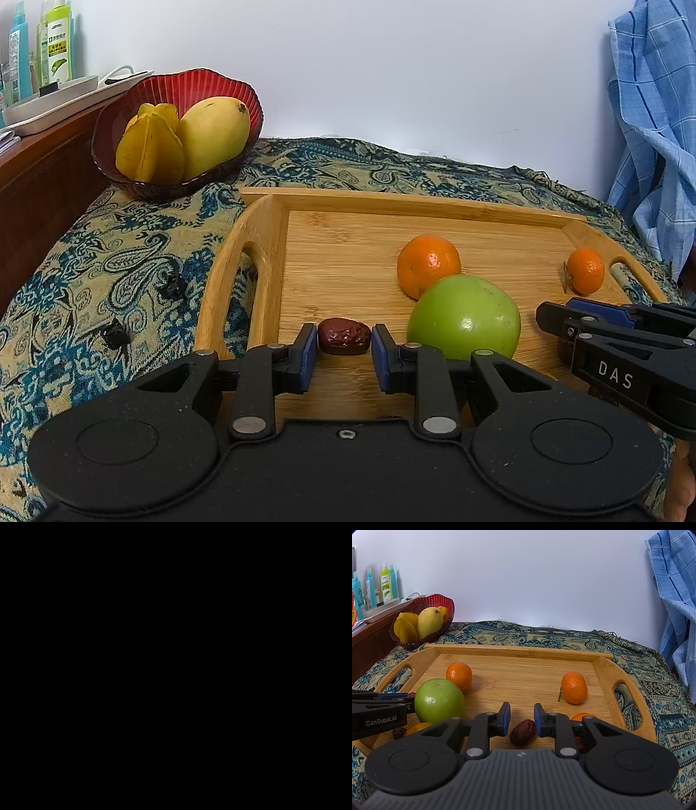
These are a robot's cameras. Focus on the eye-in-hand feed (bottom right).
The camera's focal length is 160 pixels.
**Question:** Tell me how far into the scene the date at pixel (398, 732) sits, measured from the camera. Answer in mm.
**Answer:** 132 millimetres

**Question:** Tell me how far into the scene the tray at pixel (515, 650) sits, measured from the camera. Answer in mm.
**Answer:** 289 millimetres

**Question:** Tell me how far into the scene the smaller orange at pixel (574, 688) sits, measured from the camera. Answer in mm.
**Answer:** 180 millimetres

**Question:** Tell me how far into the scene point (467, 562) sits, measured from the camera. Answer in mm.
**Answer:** 483 millimetres

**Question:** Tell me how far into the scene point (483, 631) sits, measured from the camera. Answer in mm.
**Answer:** 436 millimetres

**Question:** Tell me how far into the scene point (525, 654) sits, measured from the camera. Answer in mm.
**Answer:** 289 millimetres

